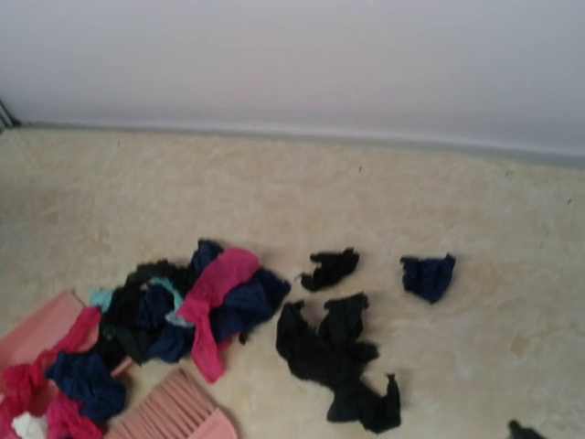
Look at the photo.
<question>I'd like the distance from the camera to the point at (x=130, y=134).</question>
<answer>71.7 cm</answer>
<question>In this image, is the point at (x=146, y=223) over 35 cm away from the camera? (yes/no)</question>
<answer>Yes</answer>
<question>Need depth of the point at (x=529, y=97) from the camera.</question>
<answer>47.6 cm</answer>
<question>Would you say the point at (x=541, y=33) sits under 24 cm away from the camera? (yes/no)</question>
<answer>No</answer>
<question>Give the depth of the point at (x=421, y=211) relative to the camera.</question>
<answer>48.5 cm</answer>
